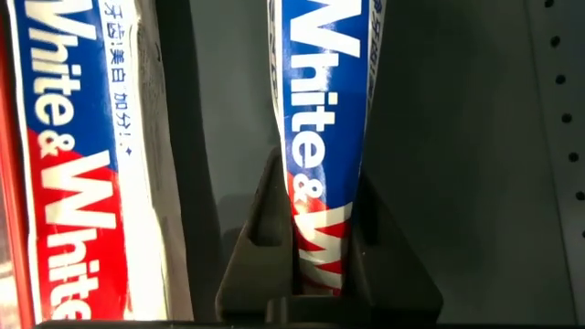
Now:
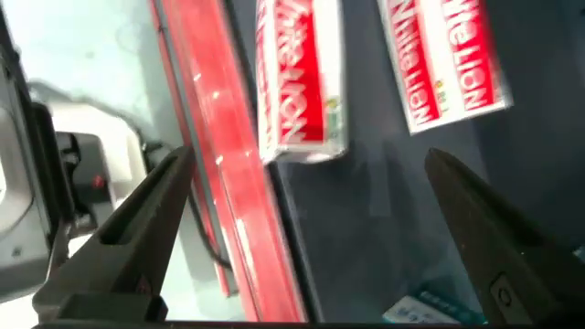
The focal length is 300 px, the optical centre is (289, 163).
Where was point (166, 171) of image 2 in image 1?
on the gripper
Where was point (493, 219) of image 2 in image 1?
on the gripper
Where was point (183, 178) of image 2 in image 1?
on the gripper
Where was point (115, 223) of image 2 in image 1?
on the gripper
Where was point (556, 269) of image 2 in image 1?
on the gripper
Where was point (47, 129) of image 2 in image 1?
out of view
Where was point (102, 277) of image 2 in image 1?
on the gripper
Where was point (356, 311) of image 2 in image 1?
out of view
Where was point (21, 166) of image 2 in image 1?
out of view
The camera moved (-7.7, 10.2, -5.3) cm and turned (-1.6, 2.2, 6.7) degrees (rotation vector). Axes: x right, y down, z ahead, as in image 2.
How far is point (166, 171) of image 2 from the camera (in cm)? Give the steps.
In image 1: it moves with the camera, so can't triangulate
Estimated depth: about 10.3 cm
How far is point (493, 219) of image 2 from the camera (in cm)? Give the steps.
In image 1: it moves with the camera, so can't triangulate
Estimated depth: about 8.3 cm
